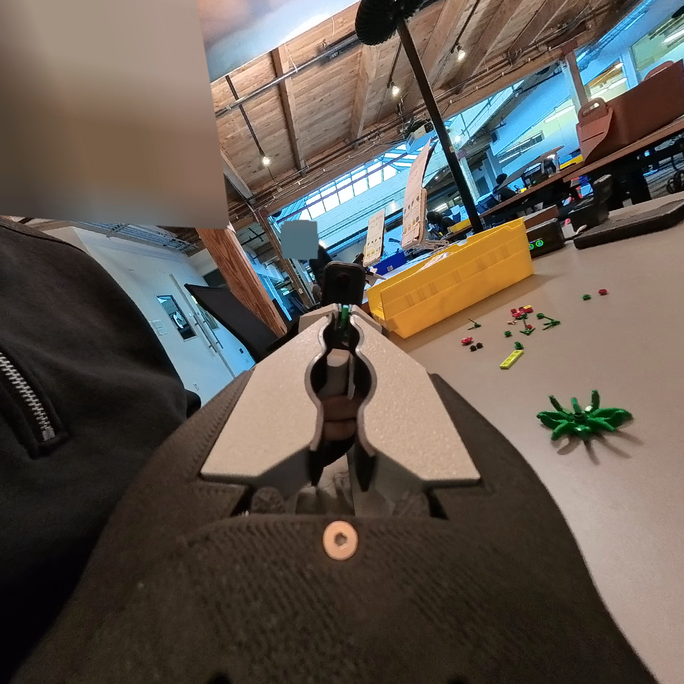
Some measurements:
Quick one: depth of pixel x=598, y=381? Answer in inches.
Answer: 8.2
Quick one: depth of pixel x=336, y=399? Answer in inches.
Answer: 9.7
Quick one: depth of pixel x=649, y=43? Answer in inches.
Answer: 192.5
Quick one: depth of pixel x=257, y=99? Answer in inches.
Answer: 147.4
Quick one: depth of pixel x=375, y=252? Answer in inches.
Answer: 101.4
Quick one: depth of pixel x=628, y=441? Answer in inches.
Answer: 6.2
